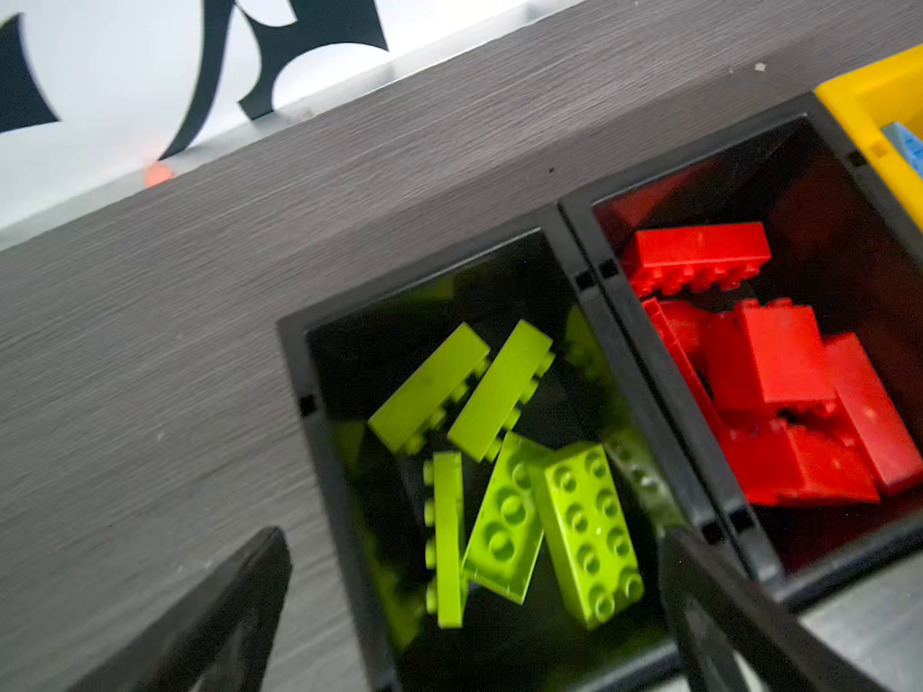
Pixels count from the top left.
What depth does the camera see the blue brick at <919, 154> at?
7.9 inches
How far should the jaws open to grab the lime green lego at <511, 380>?
0.8 inches
Can you tell how far the lime green lego at <511, 380> is from the camera?
7.4 inches
The lime green lego at <511, 380> — how long is it?
2.6 inches
From this vantage point, how far off is the black bin at <780, 171>?
7.1 inches
